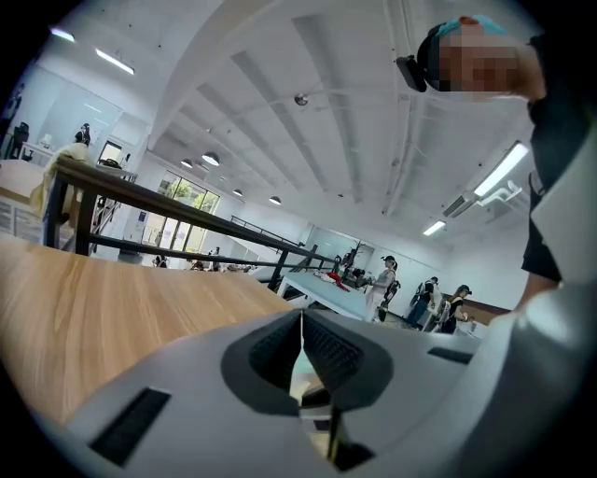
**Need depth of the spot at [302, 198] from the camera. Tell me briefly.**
Its depth is about 6.50 m.

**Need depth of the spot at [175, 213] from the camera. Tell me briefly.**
Its depth is about 0.50 m.

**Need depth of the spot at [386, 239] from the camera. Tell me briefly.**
Its depth is about 4.84 m.

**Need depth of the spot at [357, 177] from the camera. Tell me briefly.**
Its depth is about 4.06 m.

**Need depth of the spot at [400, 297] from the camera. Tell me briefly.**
Its depth is about 4.24 m.

